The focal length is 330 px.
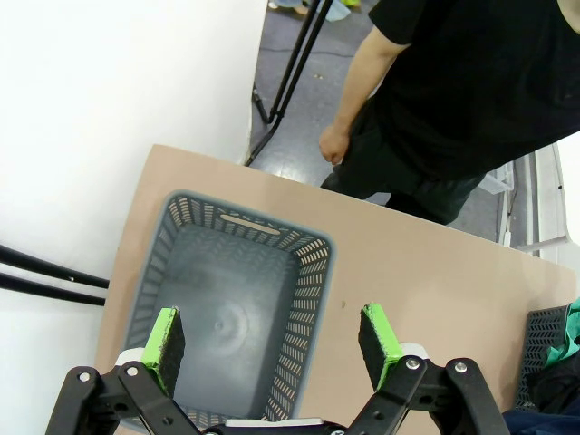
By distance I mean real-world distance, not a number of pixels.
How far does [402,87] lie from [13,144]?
25.32 inches

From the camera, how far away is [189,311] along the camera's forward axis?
18.46 inches

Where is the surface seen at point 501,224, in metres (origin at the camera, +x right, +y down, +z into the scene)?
(1.384, 0.032, 1.840)

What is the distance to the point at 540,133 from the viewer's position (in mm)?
463

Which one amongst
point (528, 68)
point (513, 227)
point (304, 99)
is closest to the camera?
point (528, 68)

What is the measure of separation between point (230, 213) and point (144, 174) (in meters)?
0.195

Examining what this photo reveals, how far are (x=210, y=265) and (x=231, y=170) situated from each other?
0.162 m

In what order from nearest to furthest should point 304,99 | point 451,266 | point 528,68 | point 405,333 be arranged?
point 528,68
point 405,333
point 451,266
point 304,99

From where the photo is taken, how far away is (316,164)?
1612 millimetres

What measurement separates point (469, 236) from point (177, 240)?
57.8 cm

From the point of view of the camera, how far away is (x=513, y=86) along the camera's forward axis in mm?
419

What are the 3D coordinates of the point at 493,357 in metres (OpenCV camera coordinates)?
(0.454, 0.308, 0.588)

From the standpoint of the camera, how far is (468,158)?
0.589 metres

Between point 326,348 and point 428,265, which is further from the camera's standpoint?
point 428,265

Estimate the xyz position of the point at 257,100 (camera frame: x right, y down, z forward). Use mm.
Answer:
(-158, -587, 1544)

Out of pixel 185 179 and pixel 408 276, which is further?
pixel 408 276

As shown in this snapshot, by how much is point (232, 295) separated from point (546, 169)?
254.6 centimetres

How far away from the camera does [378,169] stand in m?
0.754

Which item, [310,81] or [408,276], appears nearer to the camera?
[408,276]

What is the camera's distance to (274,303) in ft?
1.650

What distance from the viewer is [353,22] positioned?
1969mm

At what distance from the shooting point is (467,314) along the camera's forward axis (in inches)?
23.27

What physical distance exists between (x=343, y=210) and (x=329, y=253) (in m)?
0.168
